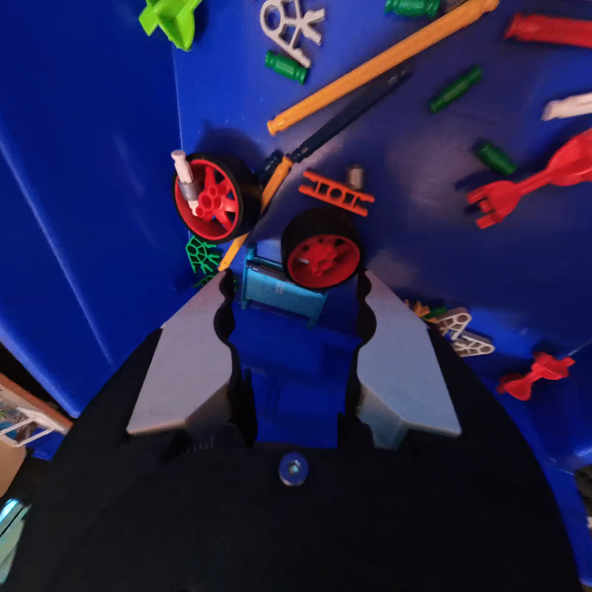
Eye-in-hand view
How far is the red-hubbed wheel at (322, 249) from where the picture was taken in inches?
=> ~5.1 inches
If I'm looking through this camera, how far away is the blue bin at (80, 192) in inches?
=> ~3.7 inches
is pixel (298, 346) closer than 16 inches to the camera
=> yes
distance camera pixel (373, 6)
Give it in inches.
=> ~3.5 inches
What is the depth value of pixel (530, 148) in inches?
=> ~4.1 inches
